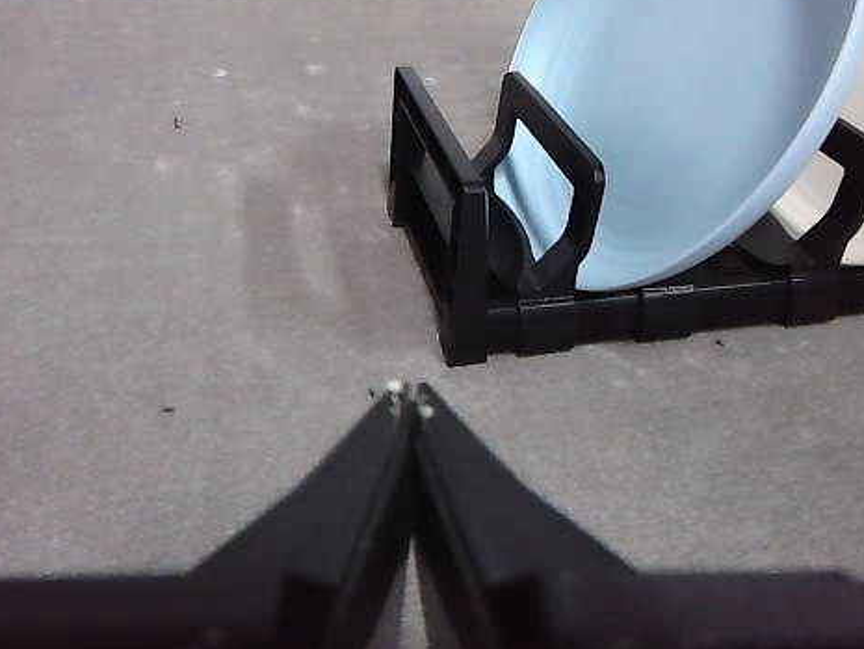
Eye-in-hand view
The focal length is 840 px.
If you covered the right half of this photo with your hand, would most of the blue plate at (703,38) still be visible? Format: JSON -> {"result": "no"}
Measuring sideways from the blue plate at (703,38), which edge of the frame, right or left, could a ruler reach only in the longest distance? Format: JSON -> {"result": "left"}
